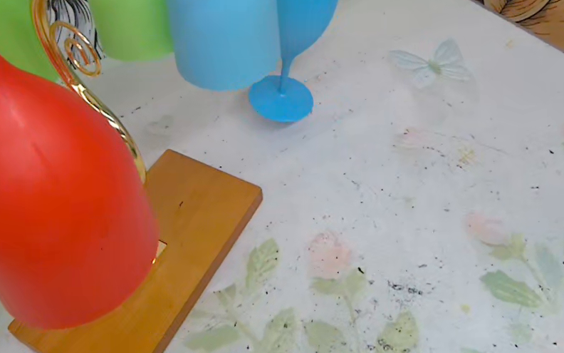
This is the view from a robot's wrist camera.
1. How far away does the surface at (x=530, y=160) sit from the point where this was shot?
20.6 in
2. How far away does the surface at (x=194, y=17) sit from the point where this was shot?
12.3 in
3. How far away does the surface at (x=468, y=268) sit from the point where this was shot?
17.6 in
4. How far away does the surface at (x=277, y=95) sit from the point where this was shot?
21.8 in
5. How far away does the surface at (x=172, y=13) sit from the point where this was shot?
12.8 in
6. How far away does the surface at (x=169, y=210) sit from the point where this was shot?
19.0 in
